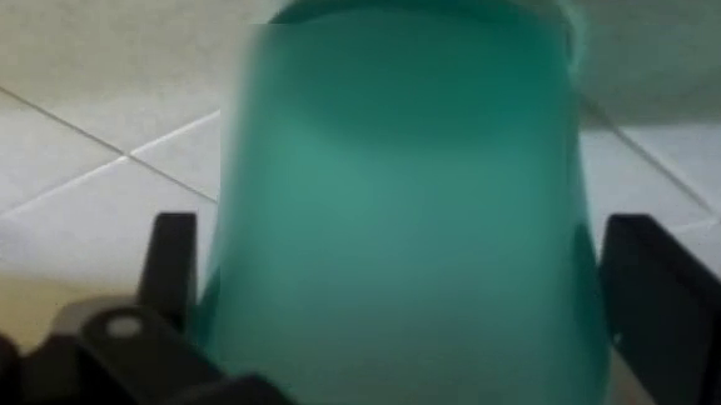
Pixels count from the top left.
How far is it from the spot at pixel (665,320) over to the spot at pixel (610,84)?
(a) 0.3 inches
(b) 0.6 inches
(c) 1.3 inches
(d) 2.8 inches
d
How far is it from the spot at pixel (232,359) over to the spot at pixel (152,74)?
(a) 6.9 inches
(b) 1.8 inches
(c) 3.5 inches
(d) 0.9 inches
c
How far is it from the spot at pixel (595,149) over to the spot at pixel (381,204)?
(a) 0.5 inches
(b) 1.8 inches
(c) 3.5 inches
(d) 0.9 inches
c
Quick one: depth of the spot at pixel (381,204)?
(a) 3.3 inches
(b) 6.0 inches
b
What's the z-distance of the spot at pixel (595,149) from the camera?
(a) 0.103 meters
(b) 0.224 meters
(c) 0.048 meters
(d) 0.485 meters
b
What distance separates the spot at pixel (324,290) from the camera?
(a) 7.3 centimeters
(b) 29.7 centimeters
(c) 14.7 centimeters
c
